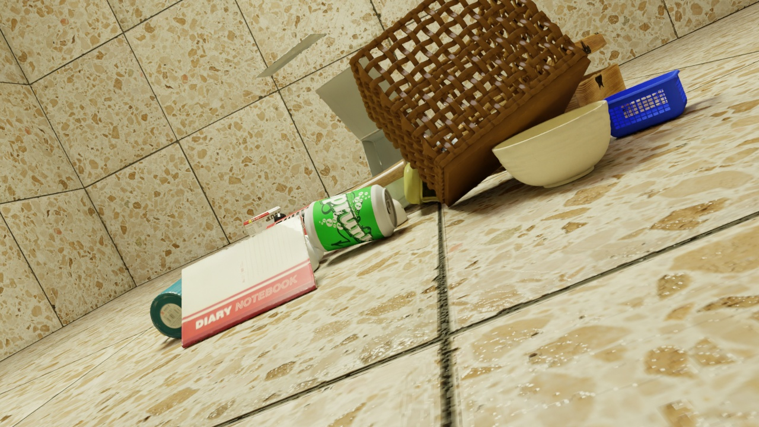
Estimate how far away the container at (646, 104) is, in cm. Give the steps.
Edge pixels: (609, 118), (683, 90)
Actual size ≈ 11.8 cm
Size in pixels = sqrt((683 - 609)^2 + (118 - 90)^2) = 79 px
Focal length ≈ 540 px
Depth = focal length * actual size / size in pixels = 540 * 11.8 / 79 = 80.7 cm
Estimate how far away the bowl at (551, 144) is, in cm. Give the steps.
Edge pixels: (495, 156), (608, 106)
Actual size ≈ 15.9 cm
Size in pixels = sqrt((608 - 495)^2 + (156 - 106)^2) = 124 px
Depth = focal length * actual size / size in pixels = 540 * 15.9 / 124 = 69.2 cm
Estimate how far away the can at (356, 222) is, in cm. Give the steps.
Edge pixels: (306, 231), (395, 206)
Actual size ≈ 15.3 cm
Size in pixels = sqrt((395 - 306)^2 + (231 - 206)^2) = 92 px
Depth = focal length * actual size / size in pixels = 540 * 15.3 / 92 = 89.8 cm
